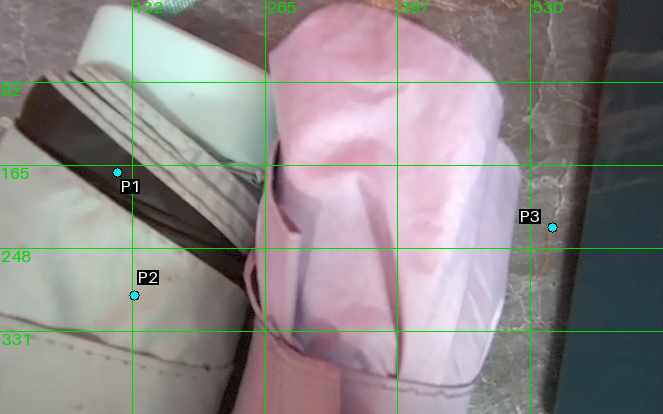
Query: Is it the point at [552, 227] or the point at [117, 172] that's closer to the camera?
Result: the point at [117, 172]
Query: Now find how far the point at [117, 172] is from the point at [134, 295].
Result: 2.6 centimetres
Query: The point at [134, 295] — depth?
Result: 9.6 centimetres
